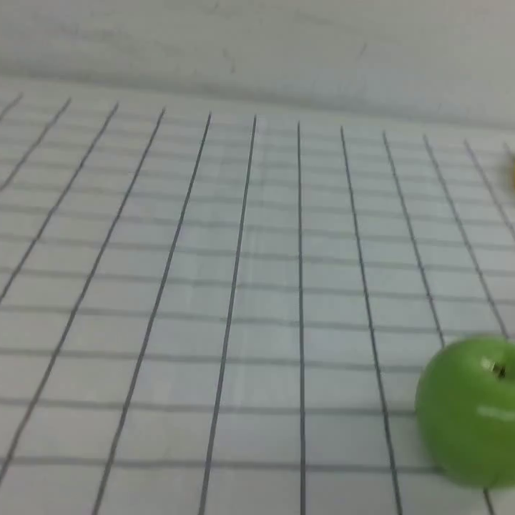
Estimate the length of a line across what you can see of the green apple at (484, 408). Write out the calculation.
Actual size ≈ 7.7 cm
Edges: (471, 486), (498, 336)
Size in pixels = sqrt((498 - 471)^2 + (486 - 336)^2) = 152 px
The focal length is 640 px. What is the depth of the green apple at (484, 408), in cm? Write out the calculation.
Depth = focal length * actual size / size in pixels = 640 * 7.7 / 152 = 32.4 cm
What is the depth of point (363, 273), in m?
0.49
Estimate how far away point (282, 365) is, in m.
0.40
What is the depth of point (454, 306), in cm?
47.0
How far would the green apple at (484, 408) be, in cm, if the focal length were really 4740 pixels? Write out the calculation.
Depth = focal length * actual size / size in pixels = 4740 * 7.7 / 152 = 240.1 cm
